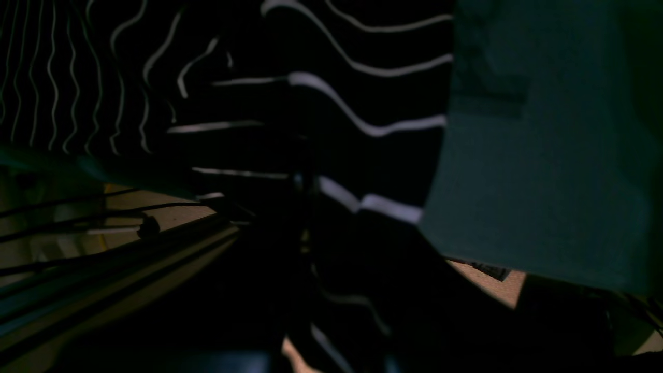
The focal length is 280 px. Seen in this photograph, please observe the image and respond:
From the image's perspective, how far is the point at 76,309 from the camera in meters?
0.191

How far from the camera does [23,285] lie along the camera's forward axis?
19.3 cm

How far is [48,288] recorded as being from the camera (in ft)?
0.637

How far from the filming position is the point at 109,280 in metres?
0.213

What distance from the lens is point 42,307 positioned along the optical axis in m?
0.181

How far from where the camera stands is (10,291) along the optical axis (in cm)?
18.7
